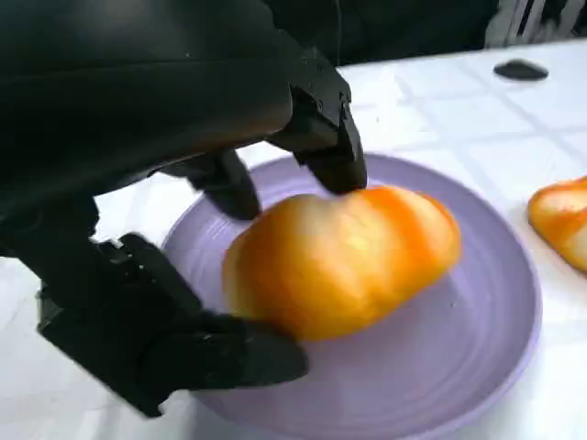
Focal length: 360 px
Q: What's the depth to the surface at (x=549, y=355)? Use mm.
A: Roughly 167 millimetres
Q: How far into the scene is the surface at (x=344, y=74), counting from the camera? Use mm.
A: Roughly 437 millimetres
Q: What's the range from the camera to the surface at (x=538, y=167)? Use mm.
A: Roughly 276 millimetres
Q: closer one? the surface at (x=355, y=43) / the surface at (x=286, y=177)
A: The surface at (x=286, y=177)
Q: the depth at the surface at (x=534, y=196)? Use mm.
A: Roughly 227 millimetres
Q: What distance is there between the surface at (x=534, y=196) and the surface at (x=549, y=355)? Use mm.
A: Roughly 104 millimetres
